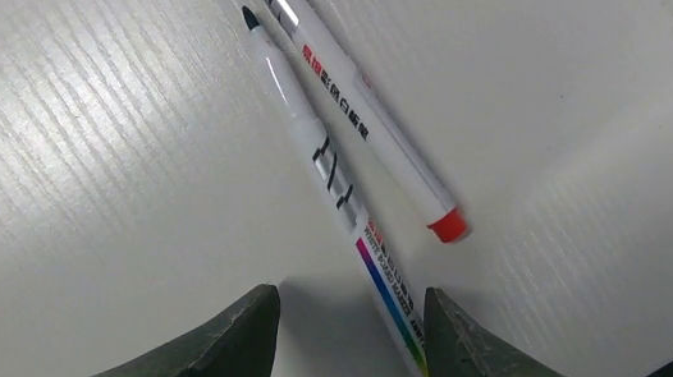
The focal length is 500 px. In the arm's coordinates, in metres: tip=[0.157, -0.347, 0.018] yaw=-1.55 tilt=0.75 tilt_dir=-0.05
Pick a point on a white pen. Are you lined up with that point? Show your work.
White pen: at (330, 65)
Spot straight below the gripper: (375, 301)
Error right in the picture ≈ -0.012 m
Error up in the picture ≈ 0.067 m
Picture right, in the arm's axes = (cos(yaw), sin(yaw)) = (cos(-1.55), sin(-1.55)) = (0.021, -1.000)
Picture up, in the arm's axes = (-sin(yaw), cos(yaw)) = (1.000, 0.021)
Move = error right × picture right + error up × picture up = -0.012 × (0.021, -1.000) + 0.067 × (1.000, 0.021) = (0.067, 0.013) m
New position = tip + move = (0.157, -0.347) + (0.067, 0.013) = (0.224, -0.334) m
Distance to move = √(0.067² + 0.013²) = 0.068 m
Lined up (within 0.02 m)? 0.068 ≥ 0.02, so no
